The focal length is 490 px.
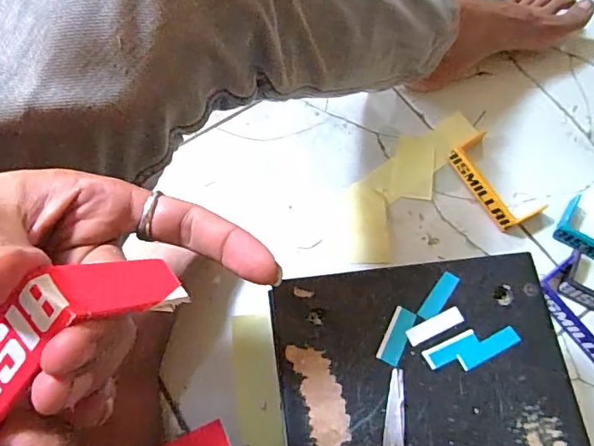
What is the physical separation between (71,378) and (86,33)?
0.497ft

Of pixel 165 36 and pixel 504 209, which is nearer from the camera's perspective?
pixel 165 36

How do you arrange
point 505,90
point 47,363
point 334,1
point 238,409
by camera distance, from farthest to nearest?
point 505,90, point 238,409, point 334,1, point 47,363

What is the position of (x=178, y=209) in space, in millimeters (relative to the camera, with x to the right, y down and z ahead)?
(-50, -6, 206)

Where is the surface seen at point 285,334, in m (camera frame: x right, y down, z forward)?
(-0.009, 0.081, 0.366)

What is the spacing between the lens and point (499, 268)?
0.379 metres

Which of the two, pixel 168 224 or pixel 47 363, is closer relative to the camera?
pixel 47 363

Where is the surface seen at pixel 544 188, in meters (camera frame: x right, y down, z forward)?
(0.271, -0.038, 0.545)

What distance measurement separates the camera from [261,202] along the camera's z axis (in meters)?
0.543

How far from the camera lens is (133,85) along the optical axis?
22.4 cm

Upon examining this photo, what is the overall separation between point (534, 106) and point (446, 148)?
126 millimetres

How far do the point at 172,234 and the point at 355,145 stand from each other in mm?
398

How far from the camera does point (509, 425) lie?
1.122ft

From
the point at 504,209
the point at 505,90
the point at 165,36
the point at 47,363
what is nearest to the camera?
the point at 47,363

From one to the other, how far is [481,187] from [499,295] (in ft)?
0.640

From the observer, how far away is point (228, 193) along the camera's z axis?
1.797 ft

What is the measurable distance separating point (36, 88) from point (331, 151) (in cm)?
38.3

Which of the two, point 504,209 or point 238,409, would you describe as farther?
point 504,209

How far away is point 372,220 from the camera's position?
0.535 metres

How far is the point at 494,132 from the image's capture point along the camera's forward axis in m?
0.577

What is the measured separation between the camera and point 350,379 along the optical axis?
354 millimetres

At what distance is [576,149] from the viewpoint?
567 millimetres

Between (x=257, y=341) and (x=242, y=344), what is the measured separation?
0.047 ft
